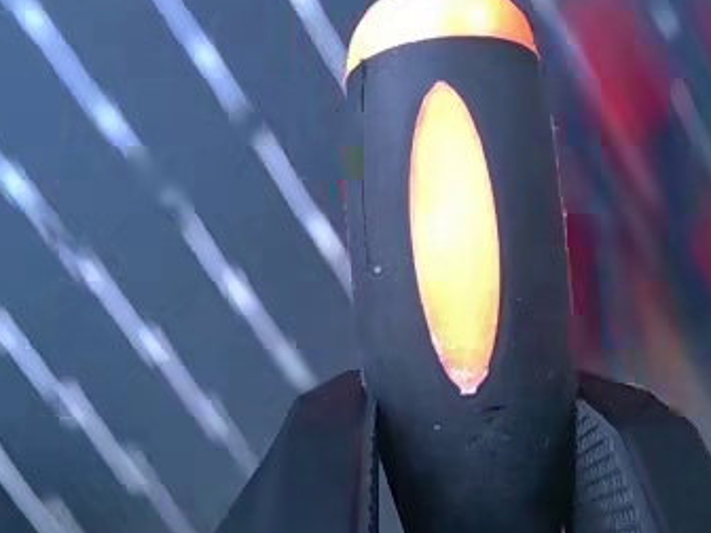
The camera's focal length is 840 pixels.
Which one is deeper in the image, the surface at [30, 455] or the surface at [400, 13]?
Answer:
the surface at [30, 455]
Is it the case that the surface at [191, 159] lies farther from the camera than the surface at [542, 229]? True or false?
Answer:
true
How far from the surface at [30, 455] is the surface at [542, 229]? A rough figure will do.
Answer:
13 cm
